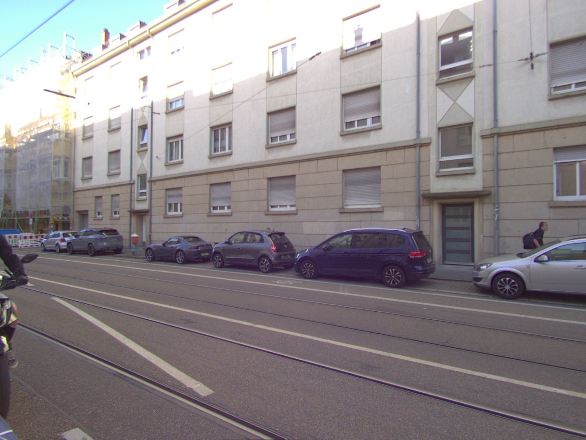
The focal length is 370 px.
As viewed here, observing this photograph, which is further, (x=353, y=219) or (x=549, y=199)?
(x=353, y=219)

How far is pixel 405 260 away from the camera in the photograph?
10373 millimetres

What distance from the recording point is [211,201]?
67.6 feet

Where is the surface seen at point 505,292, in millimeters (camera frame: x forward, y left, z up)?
(9100, -5028, -1675)

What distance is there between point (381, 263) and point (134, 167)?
20.3m

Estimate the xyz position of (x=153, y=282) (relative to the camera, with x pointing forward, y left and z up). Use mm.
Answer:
(10031, 3928, -1714)

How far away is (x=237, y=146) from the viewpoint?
63.4ft

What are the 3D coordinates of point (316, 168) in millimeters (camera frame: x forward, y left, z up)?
(16547, -1055, 2251)

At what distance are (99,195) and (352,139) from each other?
69.4 ft

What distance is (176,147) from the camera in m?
23.1

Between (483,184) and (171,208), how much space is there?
17641 millimetres

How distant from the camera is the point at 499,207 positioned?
12.6m

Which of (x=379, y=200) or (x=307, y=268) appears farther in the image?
(x=379, y=200)

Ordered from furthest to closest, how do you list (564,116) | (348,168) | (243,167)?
(243,167) > (348,168) > (564,116)

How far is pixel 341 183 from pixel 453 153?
5.30 metres

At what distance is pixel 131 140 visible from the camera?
82.3ft

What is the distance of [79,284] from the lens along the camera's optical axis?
9454 millimetres

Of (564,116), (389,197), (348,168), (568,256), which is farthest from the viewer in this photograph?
(348,168)

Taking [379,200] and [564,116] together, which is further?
[379,200]

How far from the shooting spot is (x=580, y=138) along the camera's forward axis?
1157 centimetres

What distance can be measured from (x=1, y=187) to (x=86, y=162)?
45.0ft

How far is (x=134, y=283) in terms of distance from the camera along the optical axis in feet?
32.3

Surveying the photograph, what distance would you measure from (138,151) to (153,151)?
1600 mm
